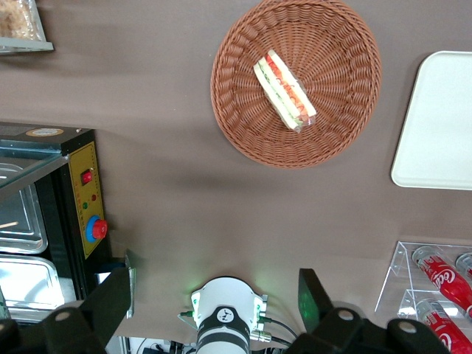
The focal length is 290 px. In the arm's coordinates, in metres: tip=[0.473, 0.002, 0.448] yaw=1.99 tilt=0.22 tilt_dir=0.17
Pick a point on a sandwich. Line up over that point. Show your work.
Sandwich: pixel (284, 90)
Going straight down, the gripper lands at: (241, 127)
Error right in the image: about 0.071 m
Error up in the image: about 0.073 m
Image right, in the arm's axes = (cos(yaw), sin(yaw)) = (cos(1.99), sin(1.99)) = (-0.407, 0.913)
Image up, in the arm's axes = (-sin(yaw), cos(yaw)) = (-0.913, -0.407)
Move = error right * image right + error up * image up = 0.071 * (-0.407, 0.913) + 0.073 * (-0.913, -0.407) = (-0.096, 0.035) m
Goal = tip + move = (0.473, 0.002) + (-0.096, 0.035) = (0.377, 0.037) m
Length of the move = sqrt((-0.096)^2 + 0.035^2) = 0.102 m
Lined up before moving (within 0.02 m)? 0.102 >= 0.02, so no
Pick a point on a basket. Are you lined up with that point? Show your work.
Basket: pixel (243, 133)
Going straight down, the gripper lands at: (241, 127)
Error right in the image: about 0.003 m
Error up in the image: about -0.011 m
Image right, in the arm's axes = (cos(yaw), sin(yaw)) = (cos(1.99), sin(1.99)) = (-0.407, 0.913)
Image up, in the arm's axes = (-sin(yaw), cos(yaw)) = (-0.913, -0.407)
Move = error right * image right + error up * image up = 0.003 * (-0.407, 0.913) + (-0.011) * (-0.913, -0.407) = (0.009, 0.007) m
Goal = tip + move = (0.473, 0.002) + (0.009, 0.007) = (0.482, 0.009) m
Length of the move = sqrt(0.009^2 + 0.007^2) = 0.011 m
Lined up (within 0.02 m)? 0.011 < 0.02, so yes
